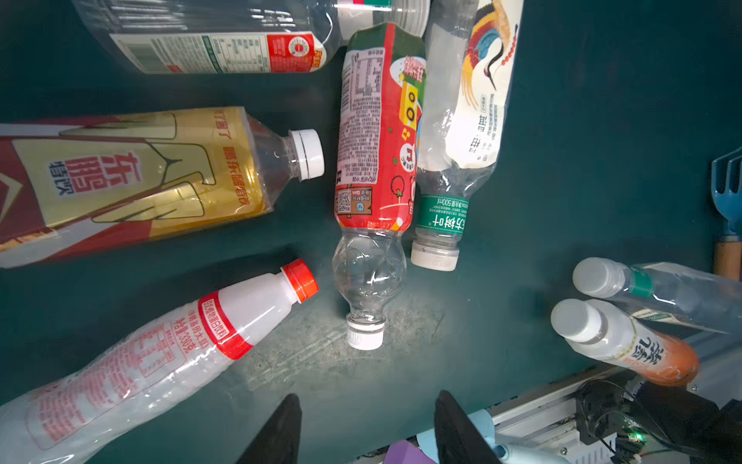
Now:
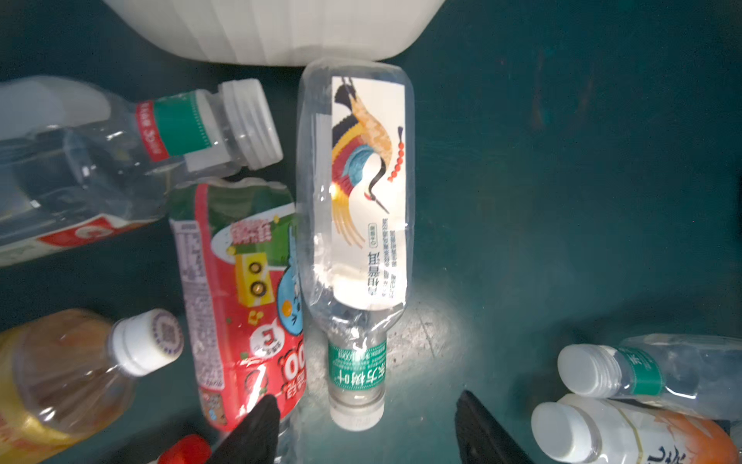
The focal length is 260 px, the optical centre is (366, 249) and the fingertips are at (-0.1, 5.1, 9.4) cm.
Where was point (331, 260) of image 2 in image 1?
[453, 114]
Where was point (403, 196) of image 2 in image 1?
[508, 79]
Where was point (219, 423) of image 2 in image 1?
[365, 213]
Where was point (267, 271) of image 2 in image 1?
[416, 104]
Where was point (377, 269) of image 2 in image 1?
[483, 130]
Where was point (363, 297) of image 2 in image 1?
[466, 154]
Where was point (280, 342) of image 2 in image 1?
[413, 164]
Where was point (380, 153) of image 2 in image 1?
[502, 39]
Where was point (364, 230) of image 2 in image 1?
[478, 98]
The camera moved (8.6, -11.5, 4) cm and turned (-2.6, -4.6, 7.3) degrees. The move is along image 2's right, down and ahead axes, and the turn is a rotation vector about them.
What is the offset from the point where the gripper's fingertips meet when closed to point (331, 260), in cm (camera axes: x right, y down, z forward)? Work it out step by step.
Match in image 1: (453, 114)
Lens distortion: small
Corrected for the turn = (453, 114) rotated by (2.6, 4.6, -7.3) degrees = (460, 82)
Parallax in y = 82 − 260 = -178 px
Pixels from centre = 82 − 249 = -167 px
Depth = (focal length × move down − pixels from centre × move ahead) / parallax = (260 × (-11.5) − (-167) × 4) / (-178) = (-2990 − (-668)) / (-178) = -2322 / (-178) = 13.0 cm
Right of the camera = (x − centre x) × depth / focal length = (331 − 366) × 13.0 / 260 = -1.8 cm
Down from the camera = (y − centre y) × depth / focal length = (260 − 249) × 13.0 / 260 = 0.6 cm
Offset = (right, down, depth) − fingertips = (-1.8, 0.6, 13.0) − (-0.1, 5.1, 9.4) = (-1.7, -4.5, 3.6) cm
Between the fingers? no
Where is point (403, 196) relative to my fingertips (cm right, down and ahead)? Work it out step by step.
Match in image 1: (508, 79)
Lens distortion: small
Corrected for the turn = (508, 79) rotated by (2.6, 4.6, -7.3) degrees = (516, 33)
Parallax in y = 33 − 196 = -163 px
Pixels from centre = 33 − 249 = -216 px
Depth = (focal length × move down − pixels from centre × move ahead) / parallax = (260 × (-11.5) − (-216) × 4) / (-163) = (-2990 − (-864)) / (-163) = -2126 / (-163) = 13.0 cm
Right of the camera ≈ 1.9 cm
Down from the camera ≈ -2.5 cm
Offset = (right, down, depth) − fingertips = (1.9, -2.5, 13.0) − (-0.1, 5.1, 9.4) = (2.0, -7.6, 3.6) cm
Between the fingers? no
